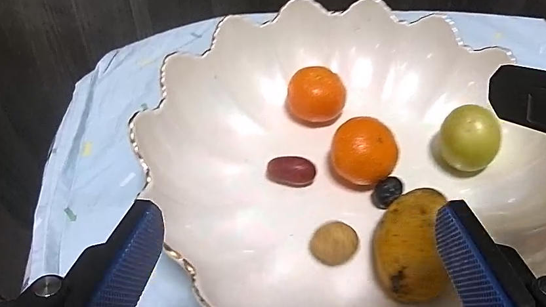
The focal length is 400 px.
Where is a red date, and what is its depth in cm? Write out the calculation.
Position in the image: (291, 171)
Endpoints: (266, 171), (316, 171)
Size in pixels = 316 − 266 = 50 px
Physical size ≈ 3.4 cm
Depth = focal length × physical size ÷ size in pixels = 400 × 3.4 ÷ 50 = 27.2 cm
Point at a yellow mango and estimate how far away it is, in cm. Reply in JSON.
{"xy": [406, 245], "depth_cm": 20.4}
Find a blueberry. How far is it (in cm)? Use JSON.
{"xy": [386, 193], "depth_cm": 25.1}
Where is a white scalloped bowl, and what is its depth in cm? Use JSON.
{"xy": [226, 137], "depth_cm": 28.8}
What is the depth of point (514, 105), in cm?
11.8
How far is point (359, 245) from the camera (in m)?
0.225
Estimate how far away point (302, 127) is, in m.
0.311
